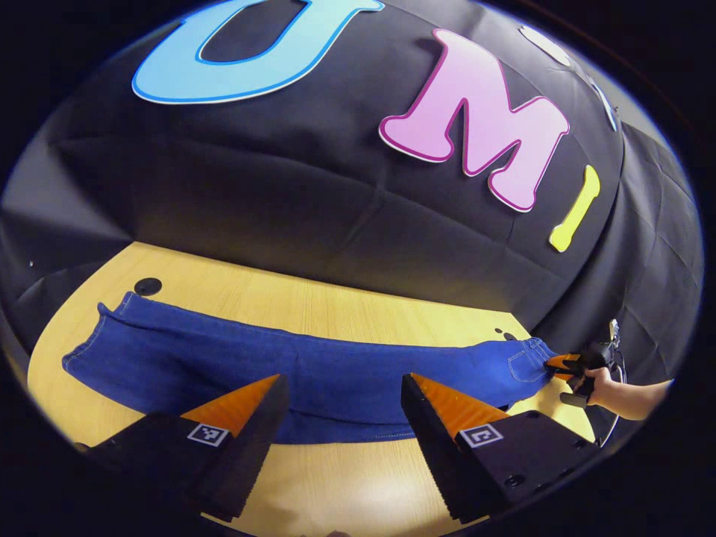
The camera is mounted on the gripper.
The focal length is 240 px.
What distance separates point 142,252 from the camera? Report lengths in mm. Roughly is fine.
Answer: 364
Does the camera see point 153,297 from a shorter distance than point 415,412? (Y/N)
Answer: N.
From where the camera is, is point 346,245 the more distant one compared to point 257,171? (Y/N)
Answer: Y.
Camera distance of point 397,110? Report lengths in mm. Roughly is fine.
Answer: 238
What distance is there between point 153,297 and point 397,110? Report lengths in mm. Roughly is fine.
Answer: 490
